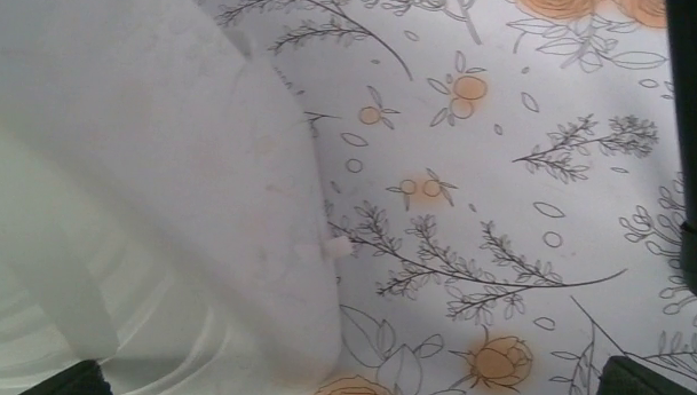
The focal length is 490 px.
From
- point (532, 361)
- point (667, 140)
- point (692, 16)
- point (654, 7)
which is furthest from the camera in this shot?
point (654, 7)

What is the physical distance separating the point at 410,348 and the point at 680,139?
0.106 meters

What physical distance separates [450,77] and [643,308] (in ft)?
0.369

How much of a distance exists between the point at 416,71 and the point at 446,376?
12.1 centimetres

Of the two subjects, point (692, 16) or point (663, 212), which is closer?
point (692, 16)

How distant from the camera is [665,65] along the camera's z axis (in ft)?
0.647

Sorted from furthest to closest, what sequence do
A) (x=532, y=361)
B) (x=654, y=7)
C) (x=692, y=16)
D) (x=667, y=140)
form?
(x=654, y=7)
(x=667, y=140)
(x=532, y=361)
(x=692, y=16)

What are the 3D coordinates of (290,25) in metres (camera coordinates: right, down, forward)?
(-0.026, -0.076, 0.222)

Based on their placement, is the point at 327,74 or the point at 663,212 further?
the point at 327,74

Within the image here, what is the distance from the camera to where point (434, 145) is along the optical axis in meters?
0.195

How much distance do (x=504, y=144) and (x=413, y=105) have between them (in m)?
0.039

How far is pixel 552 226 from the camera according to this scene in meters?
0.179

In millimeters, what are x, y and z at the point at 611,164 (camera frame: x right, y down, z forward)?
(99, -12, 185)

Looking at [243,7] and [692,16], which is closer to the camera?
[692,16]

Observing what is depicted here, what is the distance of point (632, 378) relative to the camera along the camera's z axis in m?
0.082

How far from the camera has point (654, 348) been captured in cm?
16.2

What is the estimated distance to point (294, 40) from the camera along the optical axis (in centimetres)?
21.9

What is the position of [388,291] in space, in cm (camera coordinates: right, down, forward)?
(1.4, 3.4, 17.7)

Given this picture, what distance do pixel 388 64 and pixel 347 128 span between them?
0.034 metres

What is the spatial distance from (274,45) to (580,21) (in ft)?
0.429

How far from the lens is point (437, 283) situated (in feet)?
0.578

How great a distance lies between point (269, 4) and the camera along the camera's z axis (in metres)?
0.227

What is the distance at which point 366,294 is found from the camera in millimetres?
177
